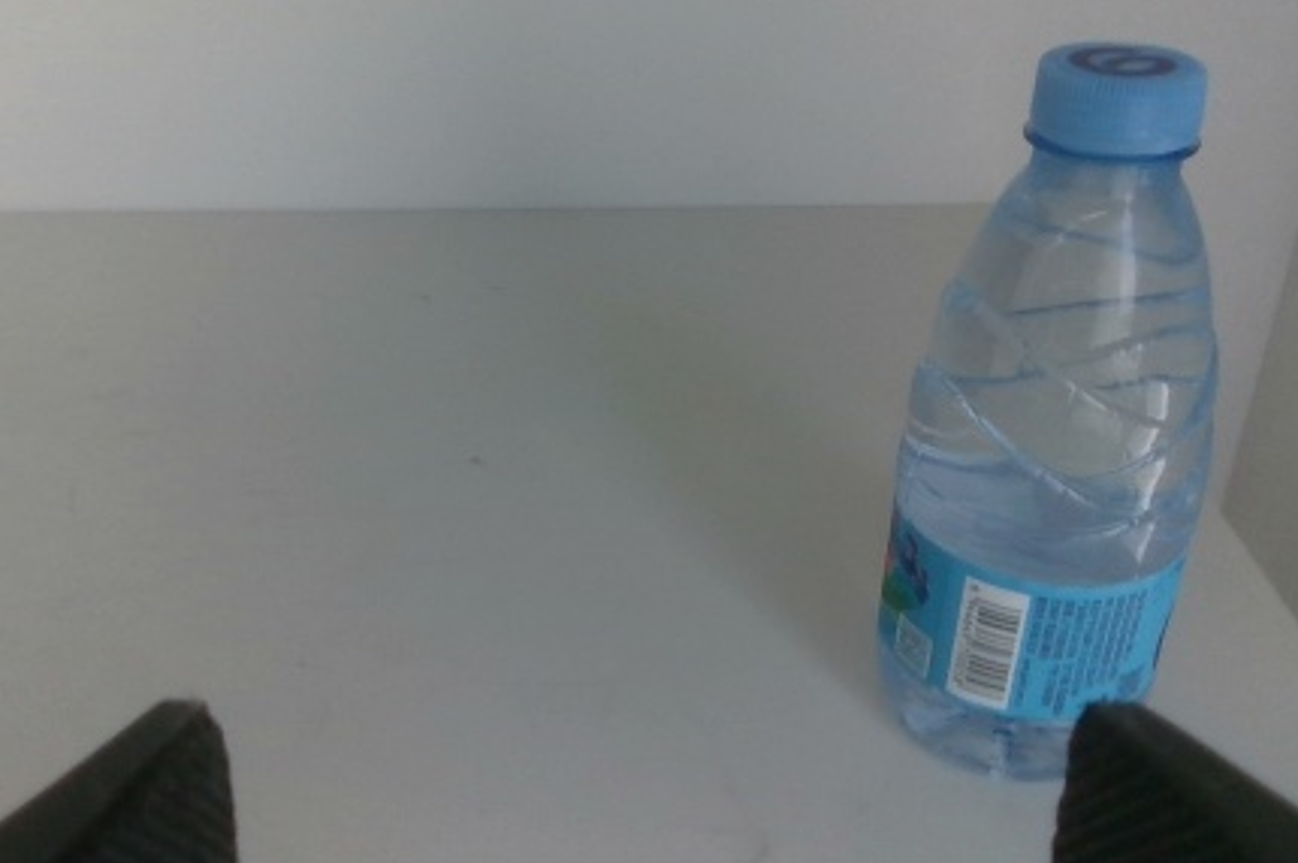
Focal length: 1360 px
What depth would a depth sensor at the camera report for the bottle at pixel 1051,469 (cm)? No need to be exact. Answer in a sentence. It's roughly 27cm from the lens.
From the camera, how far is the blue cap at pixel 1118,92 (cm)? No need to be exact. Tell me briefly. About 25cm from the camera.
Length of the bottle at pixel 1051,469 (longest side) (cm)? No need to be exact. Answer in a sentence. I'd say 16cm.
